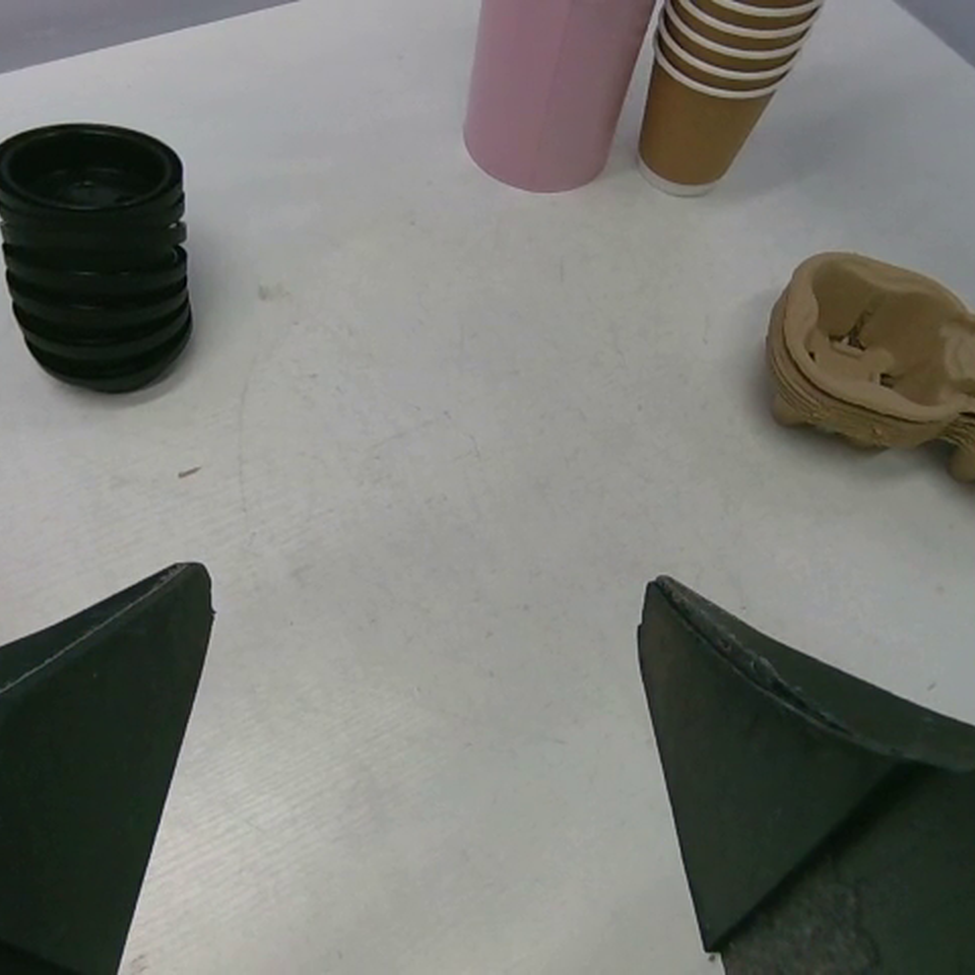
Relative to my fingers, the brown pulp cup carrier near (941,376) is on my right.
The axial distance from the jaws to the brown pulp cup carrier near (941,376) is 25cm.
